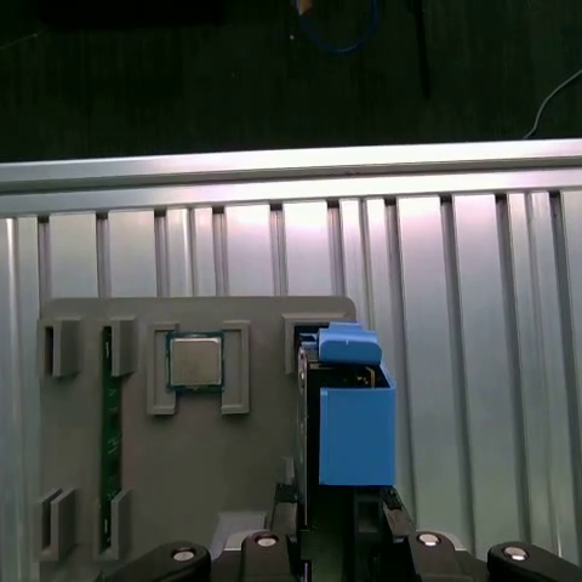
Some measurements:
Looking at the picture, what's the actual width of the small square silver processor chip?
(a) 7 mm (b) 15 mm (c) 33 mm
(c) 33 mm
